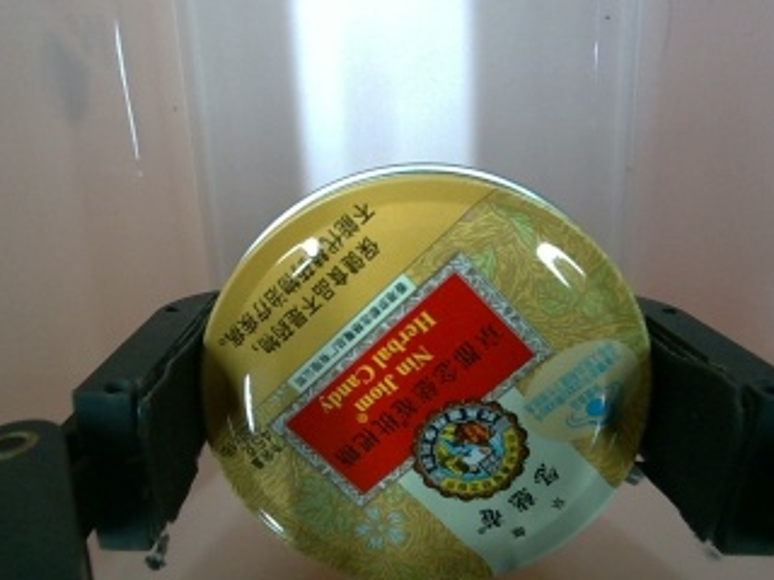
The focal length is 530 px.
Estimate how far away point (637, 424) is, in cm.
7.4
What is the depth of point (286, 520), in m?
0.079
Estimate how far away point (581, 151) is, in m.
0.171
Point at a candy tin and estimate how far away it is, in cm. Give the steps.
Pixel: (426, 344)
Endpoints: (206, 373), (647, 373)
Size in pixels = 647 - 206 = 441 px
True size: about 6.1 cm
Depth = focal length * true size / size in pixels = 530 * 6.1 / 441 = 7.3 cm
